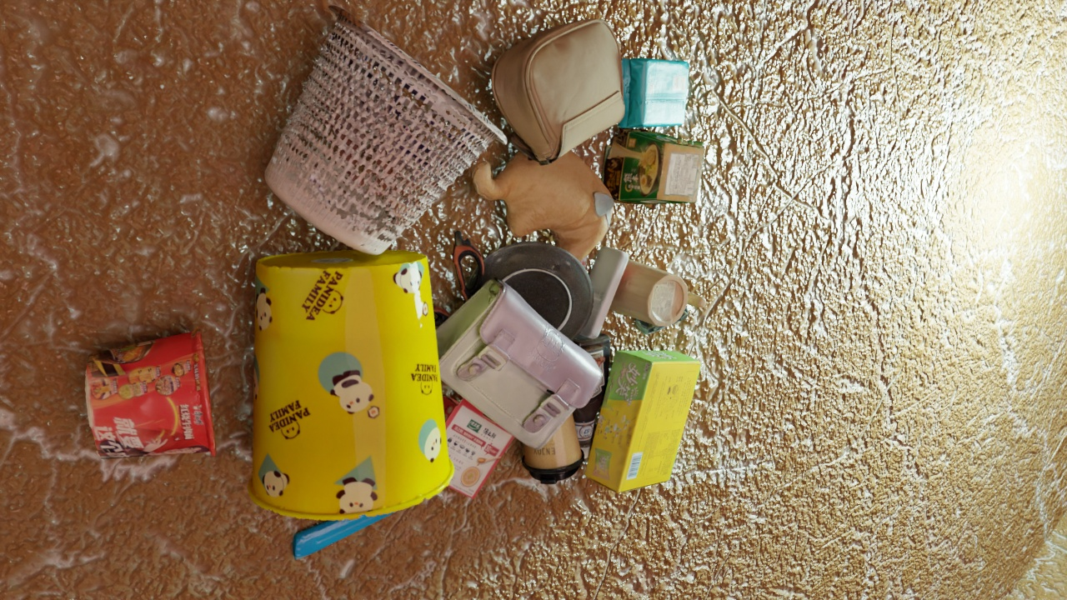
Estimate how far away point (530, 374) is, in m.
0.941
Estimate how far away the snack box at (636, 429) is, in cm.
119.9
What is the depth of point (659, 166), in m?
1.039
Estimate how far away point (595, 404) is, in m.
1.139
